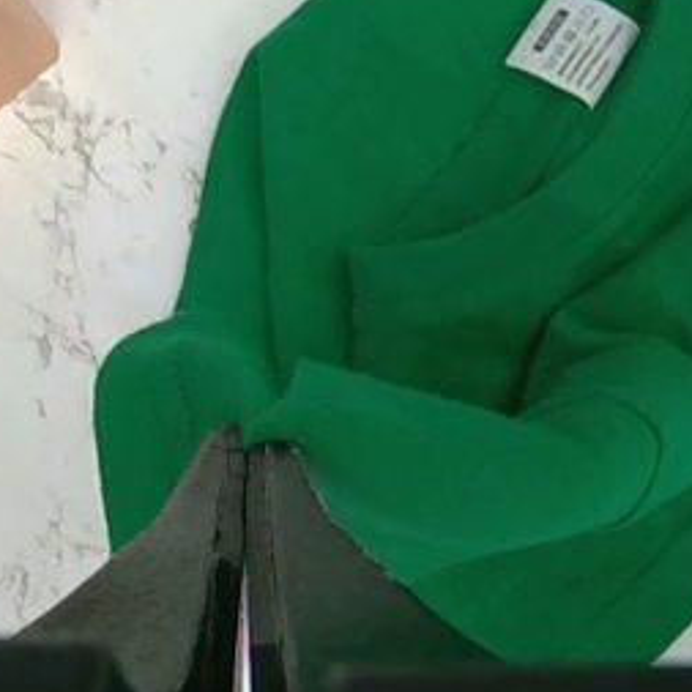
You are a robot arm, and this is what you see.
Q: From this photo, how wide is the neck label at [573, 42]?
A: 0.032 metres
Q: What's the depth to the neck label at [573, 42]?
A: 0.333 metres
